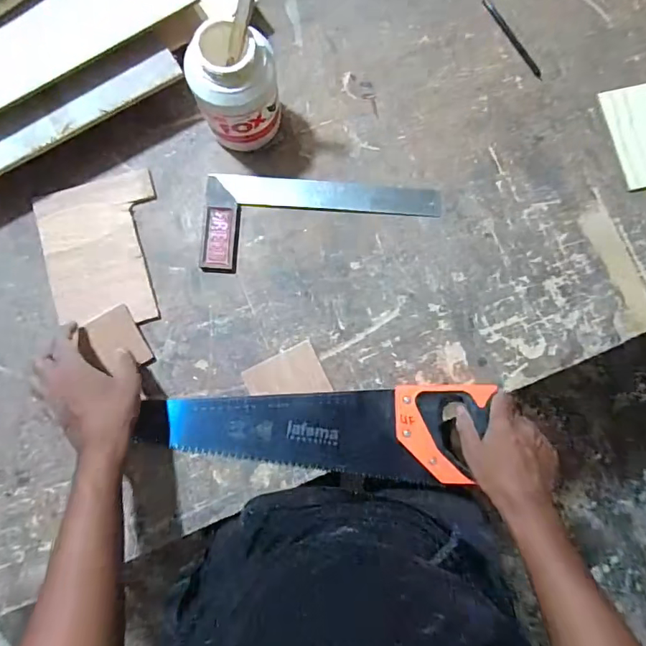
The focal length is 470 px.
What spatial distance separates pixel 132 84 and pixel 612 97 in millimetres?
632

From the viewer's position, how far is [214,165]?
0.590 metres

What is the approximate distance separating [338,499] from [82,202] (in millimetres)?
470

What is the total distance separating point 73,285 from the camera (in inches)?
22.60

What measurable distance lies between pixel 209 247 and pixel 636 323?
0.554 m

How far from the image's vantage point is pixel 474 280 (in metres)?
0.605

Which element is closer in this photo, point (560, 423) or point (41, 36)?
point (41, 36)

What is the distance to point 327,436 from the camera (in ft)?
1.908

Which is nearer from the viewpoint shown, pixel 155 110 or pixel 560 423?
pixel 155 110

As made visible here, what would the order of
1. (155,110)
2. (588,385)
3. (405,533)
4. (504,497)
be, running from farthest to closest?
1. (588,385)
2. (155,110)
3. (504,497)
4. (405,533)

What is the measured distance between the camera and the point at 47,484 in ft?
1.907

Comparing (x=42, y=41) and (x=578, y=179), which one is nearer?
(x=42, y=41)

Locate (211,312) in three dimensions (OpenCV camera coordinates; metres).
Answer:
(-0.140, -0.016, 0.594)

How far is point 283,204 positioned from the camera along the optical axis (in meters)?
0.599

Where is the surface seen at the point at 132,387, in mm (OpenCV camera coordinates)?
(-205, 67, 516)

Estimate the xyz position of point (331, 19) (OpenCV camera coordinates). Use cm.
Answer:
(1.2, -42.2, 61.2)

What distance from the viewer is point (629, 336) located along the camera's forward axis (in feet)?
2.002

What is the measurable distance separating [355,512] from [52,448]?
1.217 feet

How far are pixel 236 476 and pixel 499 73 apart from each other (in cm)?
62.6

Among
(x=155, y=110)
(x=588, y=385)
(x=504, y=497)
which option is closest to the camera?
(x=504, y=497)

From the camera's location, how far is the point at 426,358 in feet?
1.972

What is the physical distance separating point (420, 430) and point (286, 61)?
0.506 metres

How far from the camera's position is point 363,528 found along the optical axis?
474mm
